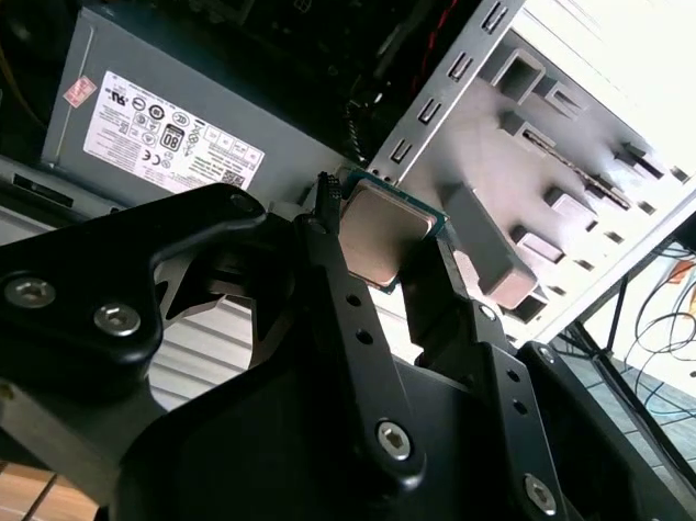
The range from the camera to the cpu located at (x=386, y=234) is 15 centimeters.
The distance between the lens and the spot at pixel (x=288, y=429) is 7 centimeters.
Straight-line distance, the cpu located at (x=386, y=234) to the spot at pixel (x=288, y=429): 10 centimeters.
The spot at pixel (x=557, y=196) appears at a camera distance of 40 centimeters.
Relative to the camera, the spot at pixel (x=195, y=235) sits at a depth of 9 centimeters.
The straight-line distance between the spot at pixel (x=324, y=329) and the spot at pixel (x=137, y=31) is 18 centimeters.
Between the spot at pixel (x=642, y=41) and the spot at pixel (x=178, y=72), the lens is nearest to the spot at pixel (x=178, y=72).
